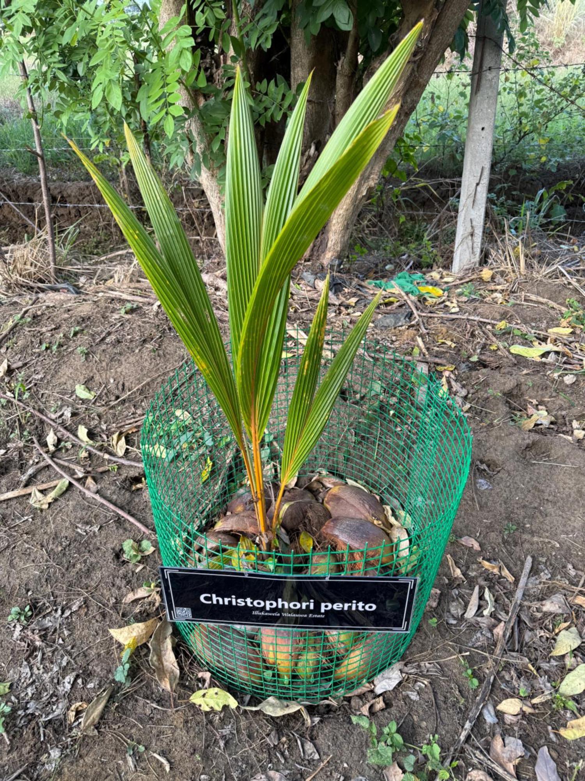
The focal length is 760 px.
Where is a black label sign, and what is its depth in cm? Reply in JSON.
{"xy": [287, 600], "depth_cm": 115.9}
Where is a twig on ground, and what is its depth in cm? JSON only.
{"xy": [494, 664], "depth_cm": 135.3}
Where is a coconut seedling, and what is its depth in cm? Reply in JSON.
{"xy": [266, 321], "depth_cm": 99.9}
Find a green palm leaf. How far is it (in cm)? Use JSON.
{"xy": [271, 229], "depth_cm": 101.3}
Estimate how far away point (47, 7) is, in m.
1.988
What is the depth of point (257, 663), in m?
1.270
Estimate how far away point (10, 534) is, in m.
1.576
